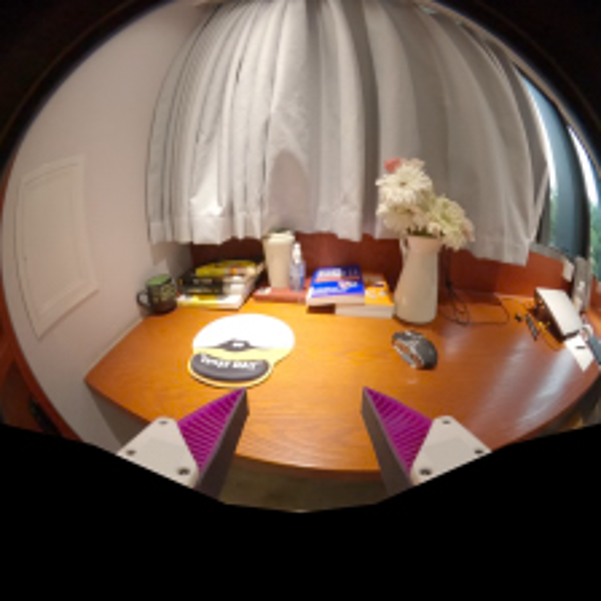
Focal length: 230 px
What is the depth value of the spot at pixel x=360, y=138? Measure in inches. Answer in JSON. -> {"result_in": 17.7}
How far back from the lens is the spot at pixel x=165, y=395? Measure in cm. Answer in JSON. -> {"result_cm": 35.2}
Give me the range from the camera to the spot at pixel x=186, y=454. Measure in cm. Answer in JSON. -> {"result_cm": 7.1}
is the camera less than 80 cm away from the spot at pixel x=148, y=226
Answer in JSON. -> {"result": true}
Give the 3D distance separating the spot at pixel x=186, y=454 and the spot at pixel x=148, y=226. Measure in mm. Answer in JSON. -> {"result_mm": 709}
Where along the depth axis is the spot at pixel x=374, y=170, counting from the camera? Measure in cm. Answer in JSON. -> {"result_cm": 53.7}
